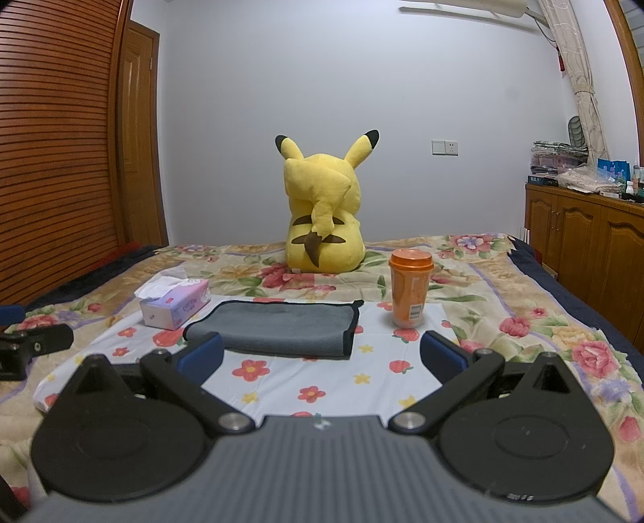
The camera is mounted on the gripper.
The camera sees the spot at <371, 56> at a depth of 152 cm.
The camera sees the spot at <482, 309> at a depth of 60 cm.
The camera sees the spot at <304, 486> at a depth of 4 cm.
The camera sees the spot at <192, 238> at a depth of 204 cm.
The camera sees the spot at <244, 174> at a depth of 185 cm.
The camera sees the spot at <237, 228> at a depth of 197 cm.
